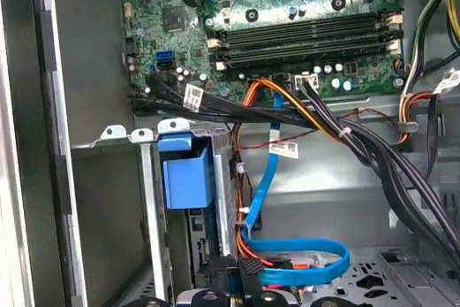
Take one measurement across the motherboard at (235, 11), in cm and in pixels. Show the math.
True size ≈ 24.3 cm
Edges: (124, 11), (400, 11)
Apparent size = 400 − 124 = 276 px
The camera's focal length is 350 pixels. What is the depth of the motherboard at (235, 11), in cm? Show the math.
Distance = focal length × true size ÷ apparent size = 350 × 24.3 ÷ 276 = 30.8 cm
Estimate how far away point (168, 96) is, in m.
0.268
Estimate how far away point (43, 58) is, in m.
0.182
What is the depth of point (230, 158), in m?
0.252
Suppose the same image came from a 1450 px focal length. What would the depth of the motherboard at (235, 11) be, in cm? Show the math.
Distance = focal length × true size ÷ apparent size = 1450 × 24.3 ÷ 276 = 127.7 cm
